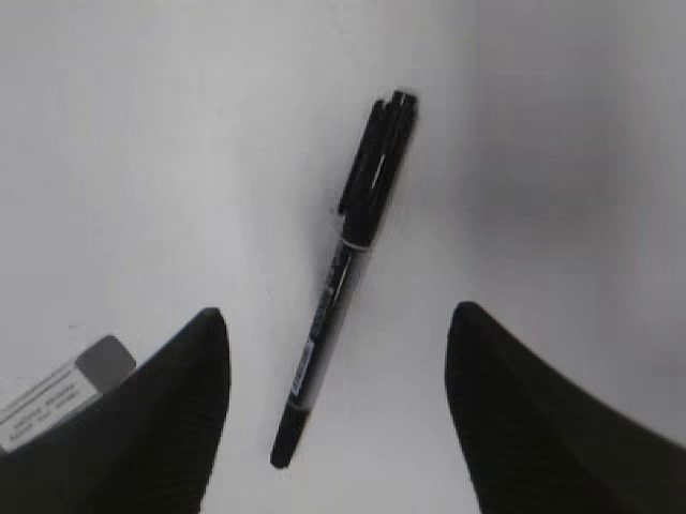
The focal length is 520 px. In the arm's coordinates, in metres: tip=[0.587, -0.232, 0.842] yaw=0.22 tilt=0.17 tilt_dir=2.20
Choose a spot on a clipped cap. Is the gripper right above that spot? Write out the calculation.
Clipped cap: pixel (373, 193)
Spot straight below the gripper: (348, 272)
Offset right in the picture ≈ 0.008 m
Offset up in the picture ≈ 0.026 m
Picture right, in the arm's axes = (cos(yaw), sin(yaw)) = (cos(0.22), sin(0.22)) = (0.976, 0.218)
Picture up, in the arm's axes = (-sin(yaw), cos(yaw)) = (-0.218, 0.976)
Move = offset right × picture right + offset up × picture up = 0.008 × (0.976, 0.218) + 0.026 × (-0.218, 0.976) = (0.002, 0.027) m
New position = tip + move = (0.587, -0.232) + (0.002, 0.027) = (0.589, -0.205) m
Length of the move = √(0.002² + 0.027²) = 0.027 m
Lined up (within 0.02 m)? 0.027 ≥ 0.02, so no
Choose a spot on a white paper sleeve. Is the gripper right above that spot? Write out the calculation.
White paper sleeve: pixel (65, 388)
Spot straight below the gripper: (348, 272)
Offset right in the picture ≈ -0.095 m
Offset up in the picture ≈ -0.041 m
Picture right, in the arm's axes = (cos(yaw), sin(yaw)) = (cos(0.22), sin(0.22)) = (0.976, 0.218)
Picture up, in the arm's axes = (-sin(yaw), cos(yaw)) = (-0.218, 0.976)
Move = offset right × picture right + offset up × picture up = -0.095 × (0.976, 0.218) + (-0.041) × (-0.218, 0.976) = (-0.084, -0.061) m
New position = tip + move = (0.587, -0.232) + (-0.084, -0.061) = (0.503, -0.293) m
Length of the move = √((-0.084)² + (-0.061)²) = 0.104 m
Lined up (within 0.02 m)? 0.104 ≥ 0.02, so no
